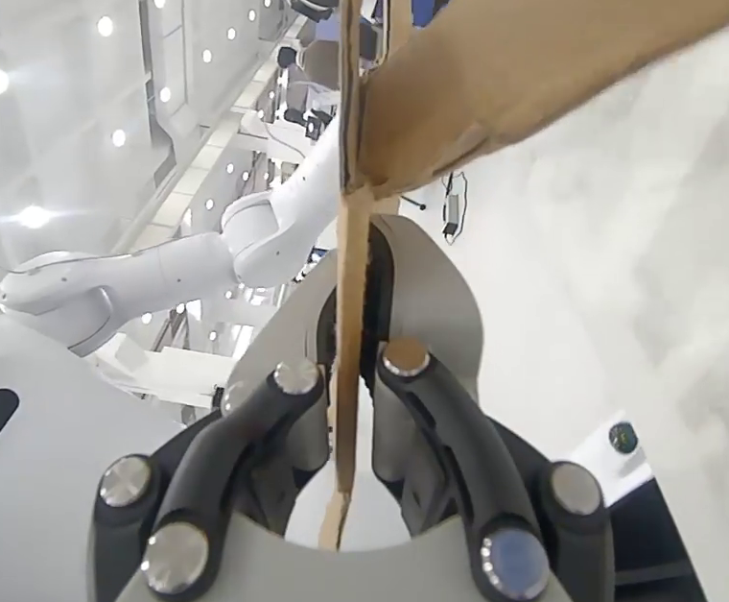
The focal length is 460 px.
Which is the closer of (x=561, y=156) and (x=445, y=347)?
(x=445, y=347)

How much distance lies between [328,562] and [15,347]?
47.2cm

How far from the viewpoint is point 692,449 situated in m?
0.224

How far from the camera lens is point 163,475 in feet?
0.251

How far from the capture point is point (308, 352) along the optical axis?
0.323ft

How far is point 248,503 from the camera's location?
0.251ft

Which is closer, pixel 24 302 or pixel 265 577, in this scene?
pixel 265 577

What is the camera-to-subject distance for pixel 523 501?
70 mm

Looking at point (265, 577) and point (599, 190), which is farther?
point (599, 190)

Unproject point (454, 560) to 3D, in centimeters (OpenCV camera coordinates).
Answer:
(1.2, 3.3, 6.3)

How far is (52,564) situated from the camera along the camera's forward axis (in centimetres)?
35.7

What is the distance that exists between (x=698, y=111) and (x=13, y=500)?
53.2 centimetres

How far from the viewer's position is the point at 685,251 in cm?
23.9

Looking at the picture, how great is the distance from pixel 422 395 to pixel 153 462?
4.8 cm

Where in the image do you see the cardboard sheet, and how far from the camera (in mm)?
(348, 301), 96 mm

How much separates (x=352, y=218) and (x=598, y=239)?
0.897ft

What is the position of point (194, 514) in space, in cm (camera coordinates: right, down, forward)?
(-2.3, 3.0, 6.7)

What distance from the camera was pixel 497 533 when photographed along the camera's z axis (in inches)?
2.53
